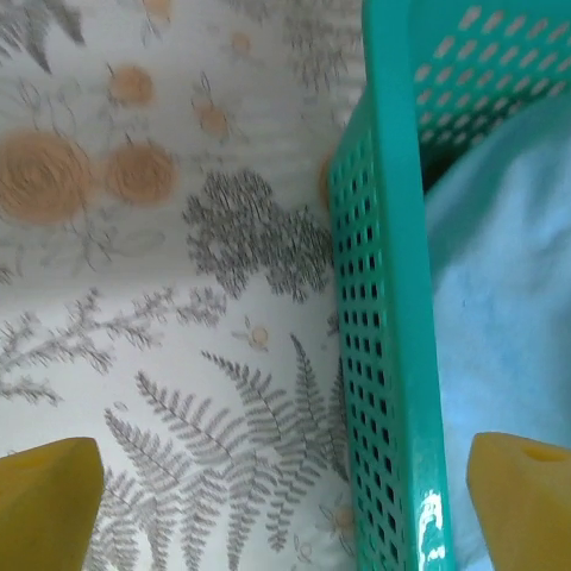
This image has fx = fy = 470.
Input: If the gripper swept sideways toward the crumpled light-blue tee seen at column 534, row 297, which of its sides, right or left, would the gripper reach last, as seen from the camera?
Output: Right
Input: The crumpled light-blue tee seen at column 534, row 297 would end up on which side, left or right, if the picture were turned through 180°?
Output: Left
